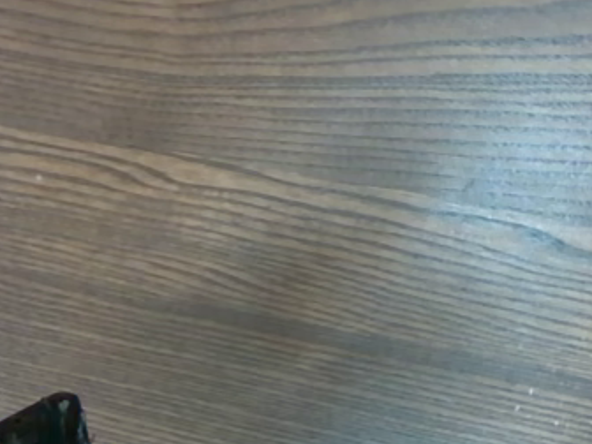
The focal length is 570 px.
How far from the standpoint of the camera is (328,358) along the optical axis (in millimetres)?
286

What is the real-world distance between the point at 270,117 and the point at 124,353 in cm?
14.2

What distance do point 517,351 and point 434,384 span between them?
44 mm

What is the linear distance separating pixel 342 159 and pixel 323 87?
3.8cm

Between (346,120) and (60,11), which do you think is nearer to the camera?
(346,120)

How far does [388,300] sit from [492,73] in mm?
123

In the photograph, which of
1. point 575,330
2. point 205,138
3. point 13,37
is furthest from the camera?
point 13,37

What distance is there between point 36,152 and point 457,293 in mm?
229

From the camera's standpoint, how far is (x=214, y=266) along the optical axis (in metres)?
0.298

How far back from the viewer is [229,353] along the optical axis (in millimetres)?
296

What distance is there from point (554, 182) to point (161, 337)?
0.694 ft

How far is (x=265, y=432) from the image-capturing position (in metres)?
0.292

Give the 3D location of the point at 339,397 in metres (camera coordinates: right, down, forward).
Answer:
(0.022, 0.087, 0.284)

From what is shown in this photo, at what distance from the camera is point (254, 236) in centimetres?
29.4

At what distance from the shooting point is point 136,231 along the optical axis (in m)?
0.306

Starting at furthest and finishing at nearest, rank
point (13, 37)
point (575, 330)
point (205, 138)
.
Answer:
point (13, 37)
point (205, 138)
point (575, 330)

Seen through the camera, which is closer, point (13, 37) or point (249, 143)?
point (249, 143)

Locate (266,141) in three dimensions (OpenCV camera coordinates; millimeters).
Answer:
(-14, -40, 293)

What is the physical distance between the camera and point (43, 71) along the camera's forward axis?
317 mm

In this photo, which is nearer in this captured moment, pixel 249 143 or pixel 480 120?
pixel 480 120

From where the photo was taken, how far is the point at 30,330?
0.317 m

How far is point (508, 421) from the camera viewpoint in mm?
268

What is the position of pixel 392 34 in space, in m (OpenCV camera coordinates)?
(0.048, -0.093, 0.281)
